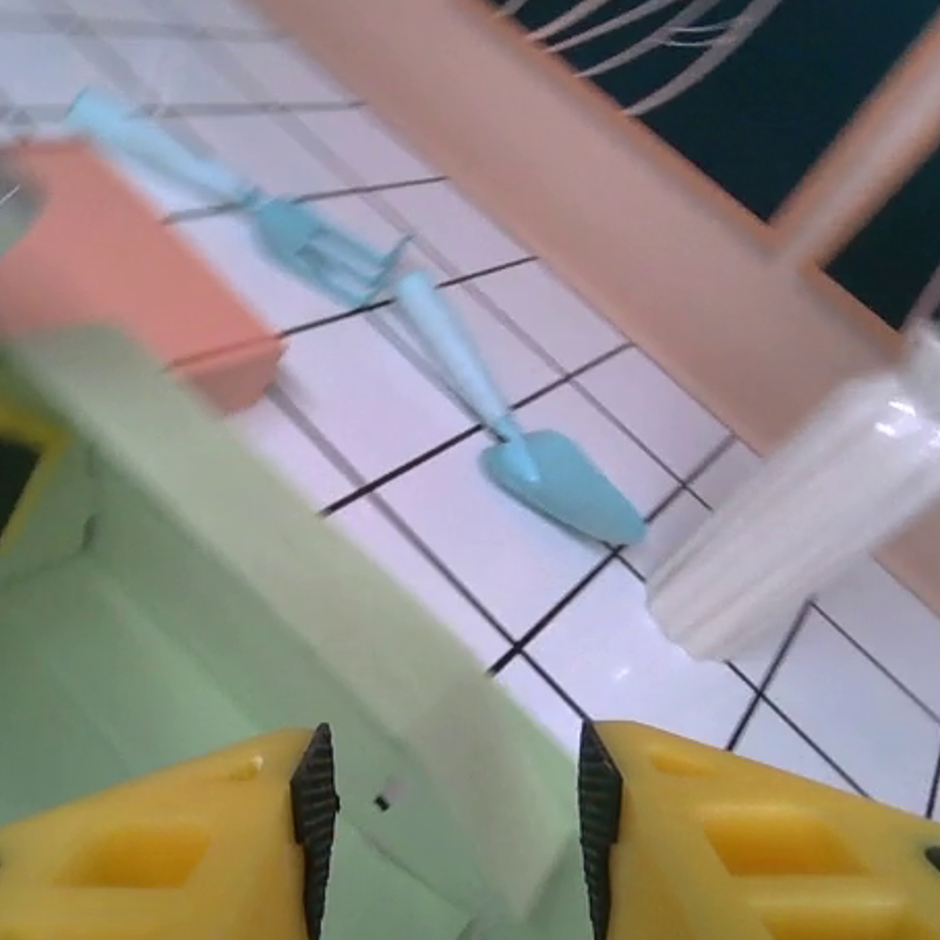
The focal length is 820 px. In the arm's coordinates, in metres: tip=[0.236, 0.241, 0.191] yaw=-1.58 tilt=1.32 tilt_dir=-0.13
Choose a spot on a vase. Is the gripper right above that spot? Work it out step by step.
Vase: at (891, 442)
Going straight down, the gripper lands: below the picture
Gap right in the picture ≈ 0.206 m
Gap up in the picture ≈ 0.194 m
Picture right, in the arm's axes = (cos(yaw), sin(yaw)) = (cos(-1.58), sin(-1.58)) = (-0.009, -1.000)
Picture up, in the arm's axes = (-sin(yaw), cos(yaw)) = (1.000, -0.009)
Move = gap right × picture right + gap up × picture up = 0.206 × (-0.009, -1.000) + 0.194 × (1.000, -0.009) = (0.192, -0.208) m
Target = tip + move = (0.236, 0.241) + (0.192, -0.208) = (0.428, 0.033) m
Length of the move = √(0.192² + (-0.208)²) = 0.283 m
Lined up (within 0.02 m)? 0.283 ≥ 0.02, so no
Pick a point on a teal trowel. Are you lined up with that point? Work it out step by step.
Teal trowel: at (543, 468)
Going straight down, the gripper lands: below the picture
Gap right in the picture ≈ 0.139 m
Gap up in the picture ≈ 0.280 m
Picture right, in the arm's axes = (cos(yaw), sin(yaw)) = (cos(-1.58), sin(-1.58)) = (-0.009, -1.000)
Picture up, in the arm's axes = (-sin(yaw), cos(yaw)) = (1.000, -0.009)
Move = gap right × picture right + gap up × picture up = 0.139 × (-0.009, -1.000) + 0.280 × (1.000, -0.009) = (0.279, -0.142) m
Target = tip + move = (0.236, 0.241) + (0.279, -0.142) = (0.515, 0.099) m
Length of the move = √(0.279² + (-0.142)²) = 0.313 m
Lined up (within 0.02 m)? 0.313 ≥ 0.02, so no
